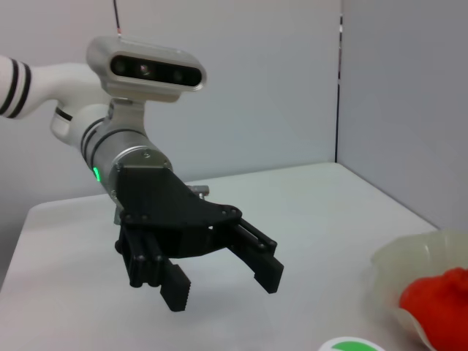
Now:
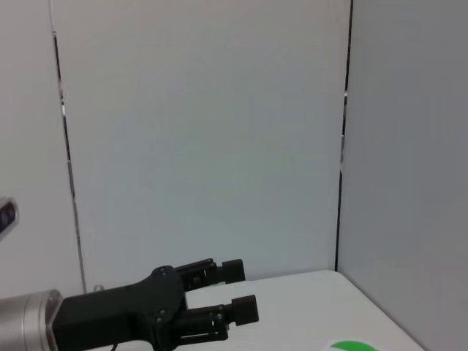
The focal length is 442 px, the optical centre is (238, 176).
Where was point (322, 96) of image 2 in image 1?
[323, 17]
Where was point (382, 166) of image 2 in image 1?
[371, 70]
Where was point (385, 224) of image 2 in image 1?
[374, 117]
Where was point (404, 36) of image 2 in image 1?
out of view
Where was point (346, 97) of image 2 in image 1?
[343, 17]
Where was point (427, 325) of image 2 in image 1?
[404, 186]
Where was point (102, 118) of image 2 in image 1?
[149, 41]
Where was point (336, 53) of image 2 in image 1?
out of view
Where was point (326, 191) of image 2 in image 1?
[329, 99]
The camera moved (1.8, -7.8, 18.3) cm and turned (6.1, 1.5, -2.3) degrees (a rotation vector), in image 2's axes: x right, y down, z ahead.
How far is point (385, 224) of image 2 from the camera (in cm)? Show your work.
Same point in image 1: (374, 117)
Lens distortion: small
With the camera's turn undone = (374, 117) rotated by (-6.1, -1.5, 2.3) degrees = (362, 170)
Disparity in y = 170 - 224 = -54 px
Pixels from centre = 170 - 176 = -6 px
Depth = (focal length * move down - pixels from centre * move ahead) / disparity = (442 * (-7.8) - (-6) * 18.3) / (-54) = (-3447.6 - (-109.8)) / (-54) = -3337.8 / (-54) = 61.8 cm
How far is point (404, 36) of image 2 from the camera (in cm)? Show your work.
Same point in image 1: out of view, so can't triangulate
Estimated depth ≈ 54.4 cm
